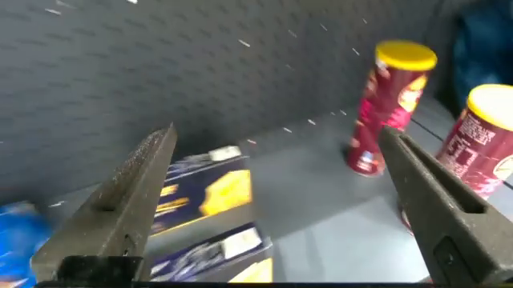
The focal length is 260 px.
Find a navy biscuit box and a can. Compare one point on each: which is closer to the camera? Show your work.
Navy biscuit box: pixel (230, 258), depth ≈ 24.8 cm
Can: pixel (405, 58), depth ≈ 36.7 cm
Depths: 24.8 < 36.7
Closer: navy biscuit box
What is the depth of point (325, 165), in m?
0.48
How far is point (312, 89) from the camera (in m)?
0.50
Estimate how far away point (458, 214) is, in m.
0.08
